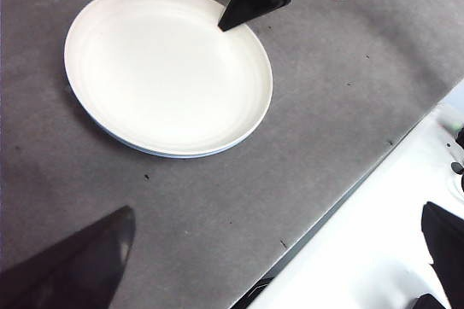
Along the gripper's pointing direction, the white plate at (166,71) lies ahead of the fingertips by 340 mm.
With respect to the fingers, the white plate is located on the left.
